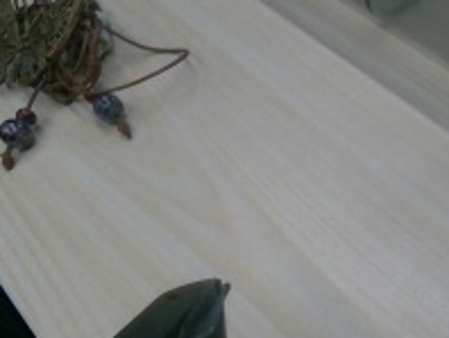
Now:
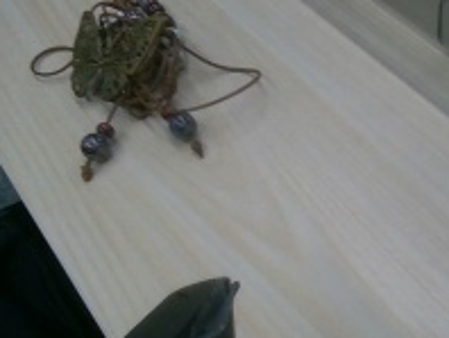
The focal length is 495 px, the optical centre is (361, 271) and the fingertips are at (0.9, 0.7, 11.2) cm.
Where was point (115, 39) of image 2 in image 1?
[33, 22]
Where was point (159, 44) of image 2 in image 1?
[80, 25]
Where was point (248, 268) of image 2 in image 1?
[179, 246]
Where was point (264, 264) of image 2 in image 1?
[195, 241]
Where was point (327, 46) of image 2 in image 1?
[257, 23]
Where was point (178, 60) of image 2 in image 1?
[100, 41]
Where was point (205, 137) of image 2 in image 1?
[132, 118]
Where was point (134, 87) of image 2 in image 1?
[55, 70]
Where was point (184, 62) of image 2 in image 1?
[110, 45]
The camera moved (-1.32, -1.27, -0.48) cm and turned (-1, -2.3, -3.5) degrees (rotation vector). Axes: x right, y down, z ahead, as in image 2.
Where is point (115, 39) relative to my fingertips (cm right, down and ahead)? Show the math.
Same point in image 1: (33, 22)
Lens distortion: small
Corrected for the turn = (33, 22) rotated by (1, 2.3, 3.5) degrees = (74, -1)
Shift in x = 74 − 115 = -41 px
Pixels from centre = 74 − 361 = -287 px
Depth = (focal length × move right − pixels from centre × move ahead) ÷ shift = (495 × (-1.32) − (-287) × (-0.48)) ÷ (-41) = (-653.4 − 137.76) ÷ (-41) = -791.16 ÷ (-41) = 19.3 cm
Right of the camera = (x − centre x) × depth ÷ focal length = (115 − 361) × 19.3 ÷ 495 = -9.6 cm
Down from the camera = (y − centre y) × depth ÷ focal length = (39 − 271) × 19.3 ÷ 495 = -9.0 cm
Offset = (right, down, depth) − fingertips = (-9.6, -9.0, 19.3) − (0.9, 0.7, 11.2) = (-10.5, -9.7, 8.1) cm
If I closed now, would that point be between the fingertips? no
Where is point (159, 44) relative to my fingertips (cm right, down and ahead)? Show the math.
Same point in image 1: (80, 25)
Lens distortion: small
Corrected for the turn = (80, 25) rotated by (1, 2.3, 3.5) degrees = (119, 3)
Shift in y = 3 − 44 = -41 px
Pixels from centre = 3 − 271 = -268 px
Depth = (focal length × move down − pixels from centre × move ahead) ÷ shift = (495 × (-1.27) − (-268) × (-0.48)) ÷ (-41) = (-628.65 − 128.64) ÷ (-41) = -757.29 ÷ (-41) = 18.5 cm
Right of the camera = (x − centre x) × depth ÷ focal length = (159 − 361) × 18.5 ÷ 495 = -7.5 cm
Down from the camera = (y − centre y) × depth ÷ focal length = (44 − 271) × 18.5 ÷ 495 = -8.5 cm
Offset = (right, down, depth) − fingertips = (-7.5, -8.5, 18.5) − (0.9, 0.7, 11.2) = (-8.4, -9.2, 7.3) cm
If I closed now, would that point be between the fingertips? no
